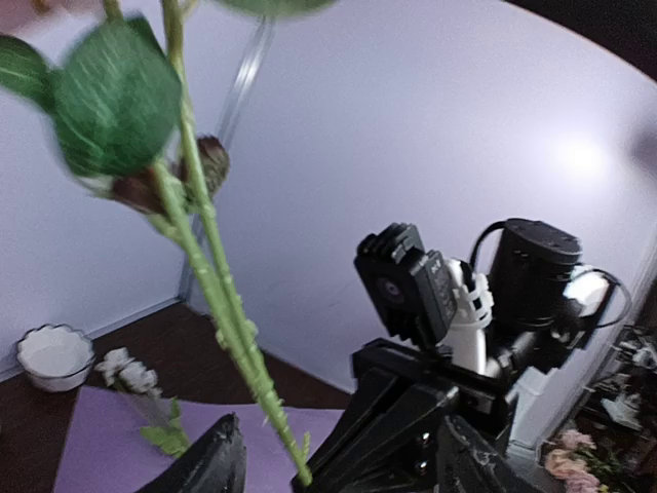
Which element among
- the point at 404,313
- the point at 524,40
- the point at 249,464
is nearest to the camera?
the point at 404,313

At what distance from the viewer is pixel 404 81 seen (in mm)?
648

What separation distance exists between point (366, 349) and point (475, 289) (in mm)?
80

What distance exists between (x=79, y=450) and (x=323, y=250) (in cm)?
60.7

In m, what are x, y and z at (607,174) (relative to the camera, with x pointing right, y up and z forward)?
(0.568, 0.174, 0.560)

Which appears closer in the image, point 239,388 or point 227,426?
point 227,426

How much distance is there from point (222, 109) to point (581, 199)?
823 mm

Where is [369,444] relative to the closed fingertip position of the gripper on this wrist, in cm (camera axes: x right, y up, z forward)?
(1.4, -3.4, 5.0)

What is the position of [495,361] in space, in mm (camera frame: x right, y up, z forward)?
(99, -65, 194)

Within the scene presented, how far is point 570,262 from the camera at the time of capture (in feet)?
0.586

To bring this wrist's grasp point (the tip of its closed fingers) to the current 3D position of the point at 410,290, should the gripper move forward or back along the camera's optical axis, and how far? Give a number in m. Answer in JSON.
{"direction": "forward", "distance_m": 0.054}

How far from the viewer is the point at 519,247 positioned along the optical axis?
0.624 ft

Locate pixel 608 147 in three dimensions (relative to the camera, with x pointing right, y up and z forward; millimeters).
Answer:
(572, 231, 549)

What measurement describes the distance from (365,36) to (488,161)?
1.239ft

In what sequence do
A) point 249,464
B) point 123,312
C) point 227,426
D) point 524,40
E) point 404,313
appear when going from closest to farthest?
point 227,426
point 404,313
point 249,464
point 524,40
point 123,312

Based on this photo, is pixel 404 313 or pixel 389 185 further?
pixel 389 185

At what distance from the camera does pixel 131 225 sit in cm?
61.3

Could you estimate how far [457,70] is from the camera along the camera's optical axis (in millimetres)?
613

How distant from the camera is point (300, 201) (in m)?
0.757

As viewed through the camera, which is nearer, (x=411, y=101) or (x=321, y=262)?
(x=411, y=101)

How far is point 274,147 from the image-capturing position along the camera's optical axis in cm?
75.1

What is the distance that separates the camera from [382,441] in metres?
0.142

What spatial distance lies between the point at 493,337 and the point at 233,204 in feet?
2.346

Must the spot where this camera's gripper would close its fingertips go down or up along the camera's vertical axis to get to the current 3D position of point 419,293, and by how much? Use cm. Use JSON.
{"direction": "up", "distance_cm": 3.8}

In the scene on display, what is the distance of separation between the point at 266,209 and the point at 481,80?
554 millimetres

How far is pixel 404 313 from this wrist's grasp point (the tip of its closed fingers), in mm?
80

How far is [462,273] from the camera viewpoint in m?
0.159
